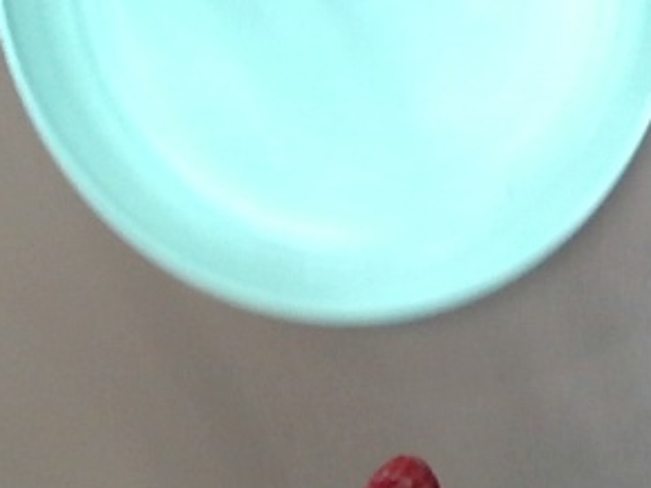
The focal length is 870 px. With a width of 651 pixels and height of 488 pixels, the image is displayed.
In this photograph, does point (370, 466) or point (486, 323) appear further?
point (370, 466)

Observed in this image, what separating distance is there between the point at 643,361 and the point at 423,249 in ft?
0.273

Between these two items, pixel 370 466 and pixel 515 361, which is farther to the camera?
pixel 370 466

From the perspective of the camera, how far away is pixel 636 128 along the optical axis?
231 mm

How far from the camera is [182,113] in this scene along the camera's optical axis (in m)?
0.282

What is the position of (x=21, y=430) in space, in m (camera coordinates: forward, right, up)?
(0.347, -0.114, -0.071)

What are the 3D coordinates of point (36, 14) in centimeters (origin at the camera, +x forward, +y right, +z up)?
(27.3, -8.5, 6.8)

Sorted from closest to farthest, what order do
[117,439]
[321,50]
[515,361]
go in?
[321,50]
[515,361]
[117,439]

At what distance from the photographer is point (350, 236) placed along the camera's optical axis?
277 mm

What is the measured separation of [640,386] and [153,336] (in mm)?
171

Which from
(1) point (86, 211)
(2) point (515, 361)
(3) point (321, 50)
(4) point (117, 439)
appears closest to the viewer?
(3) point (321, 50)

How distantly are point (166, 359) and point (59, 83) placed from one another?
0.102 m

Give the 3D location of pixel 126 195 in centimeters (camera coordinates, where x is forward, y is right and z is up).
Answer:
(28.3, -6.1, 1.5)

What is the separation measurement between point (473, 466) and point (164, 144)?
15.2 cm

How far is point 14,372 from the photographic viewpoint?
0.339 meters

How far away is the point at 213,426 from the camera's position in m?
0.325

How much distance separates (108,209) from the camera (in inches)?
11.01

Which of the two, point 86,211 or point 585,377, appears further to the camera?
point 86,211

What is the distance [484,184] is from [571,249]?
37 mm

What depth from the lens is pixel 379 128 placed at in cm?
26.9

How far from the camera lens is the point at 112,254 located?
313 mm

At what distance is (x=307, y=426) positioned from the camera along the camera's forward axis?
315 mm

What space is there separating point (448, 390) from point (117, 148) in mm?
134
